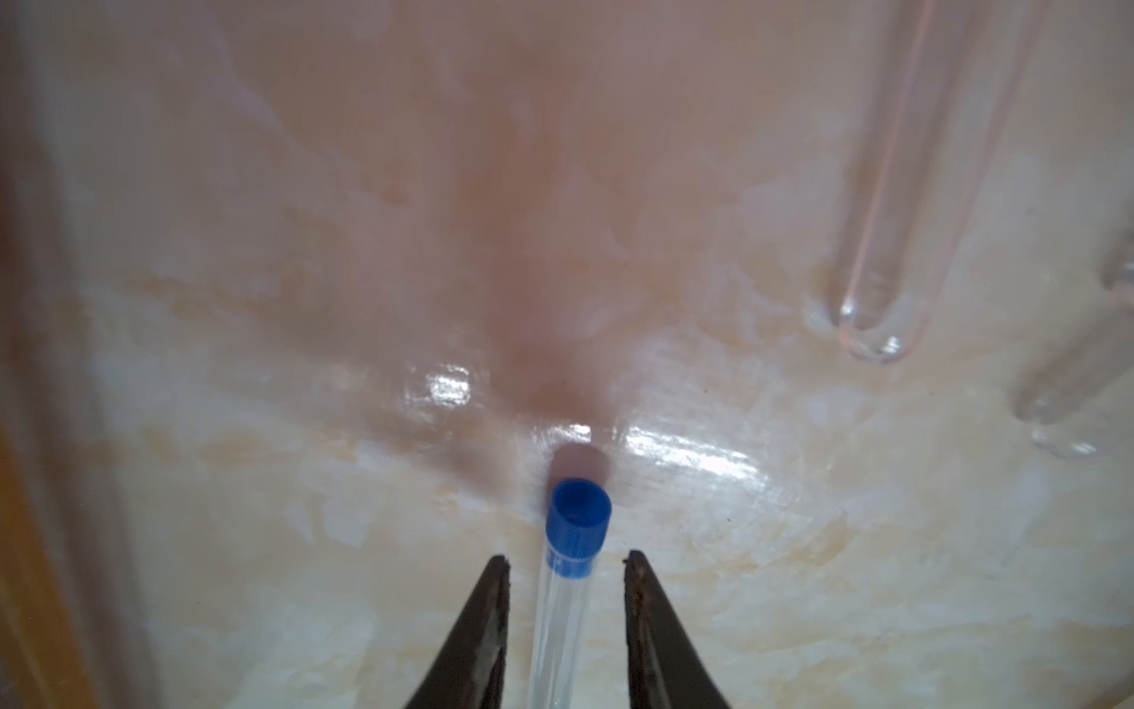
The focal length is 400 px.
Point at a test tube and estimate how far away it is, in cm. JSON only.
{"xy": [580, 503], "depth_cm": 10.1}
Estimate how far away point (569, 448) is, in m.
0.10
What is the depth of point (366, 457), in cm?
10.4
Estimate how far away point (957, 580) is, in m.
0.12
